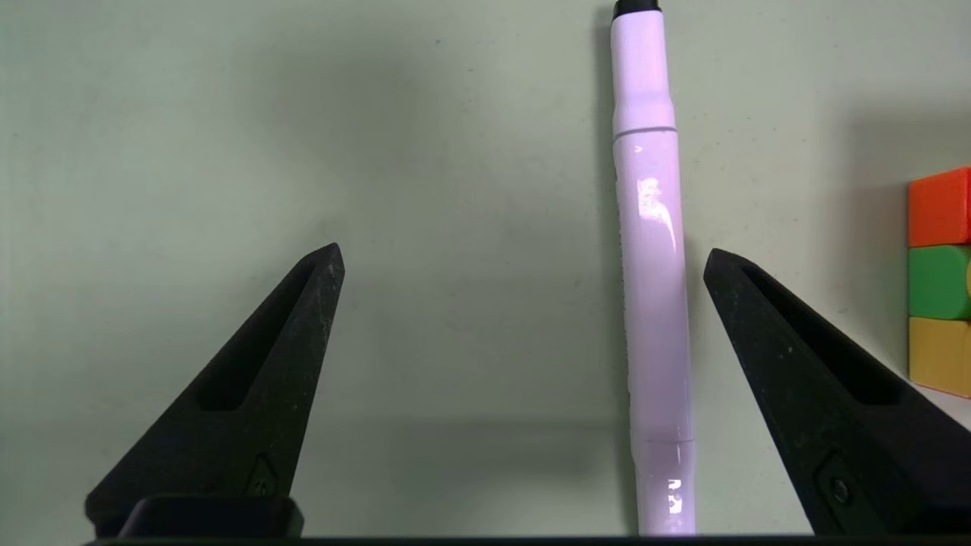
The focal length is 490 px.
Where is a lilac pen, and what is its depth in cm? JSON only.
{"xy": [652, 303], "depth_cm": 12.5}
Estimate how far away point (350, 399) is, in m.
0.147
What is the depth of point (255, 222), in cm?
15.1
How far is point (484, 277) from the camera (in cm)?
14.4
